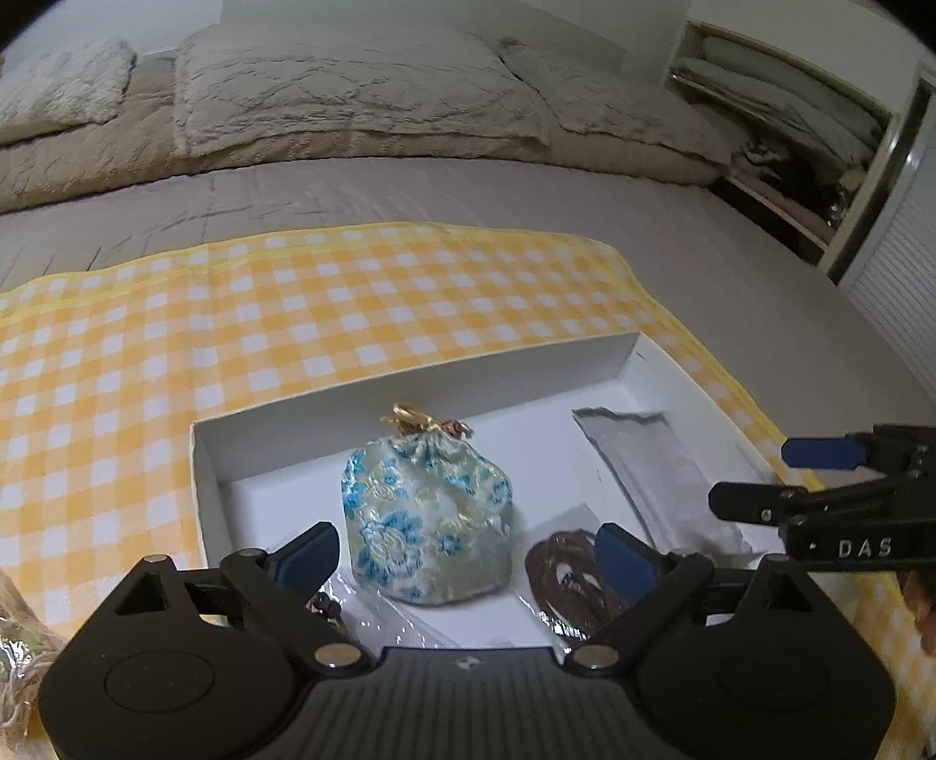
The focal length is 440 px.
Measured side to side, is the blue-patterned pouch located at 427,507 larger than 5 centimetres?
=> yes
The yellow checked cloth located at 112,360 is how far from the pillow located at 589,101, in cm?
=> Roughly 104.2 centimetres in a straight line.
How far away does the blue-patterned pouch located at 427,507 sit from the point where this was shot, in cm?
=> Maybe 18.8 centimetres.
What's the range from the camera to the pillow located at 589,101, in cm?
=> I'd say 77.6 centimetres.
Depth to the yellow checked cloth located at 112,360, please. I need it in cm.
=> Roughly 24.0 centimetres from the viewpoint.
